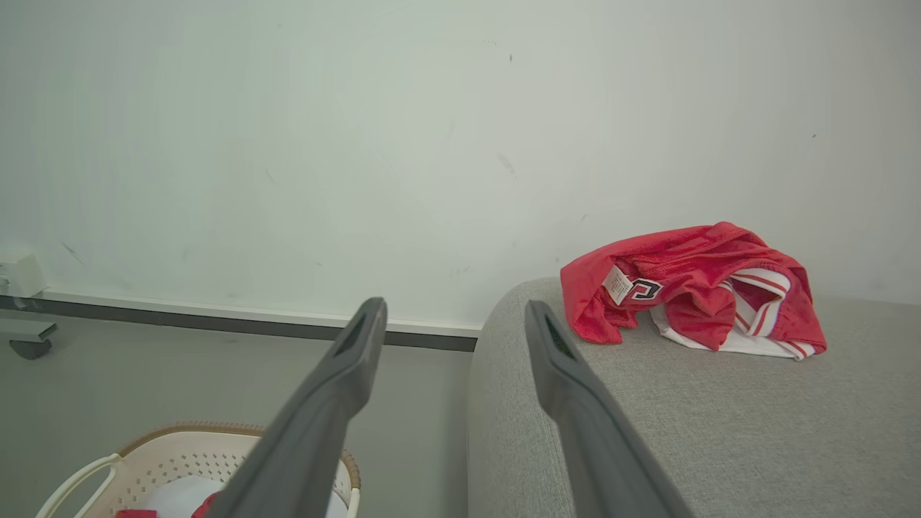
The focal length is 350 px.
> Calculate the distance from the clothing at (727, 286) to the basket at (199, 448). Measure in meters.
Around 0.638 meters.
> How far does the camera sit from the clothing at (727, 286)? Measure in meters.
Its depth is about 0.305 meters.
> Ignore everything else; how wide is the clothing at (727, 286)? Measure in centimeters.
I'd put it at 11.2 centimeters.
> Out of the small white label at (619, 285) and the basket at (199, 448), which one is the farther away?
Probably the basket.
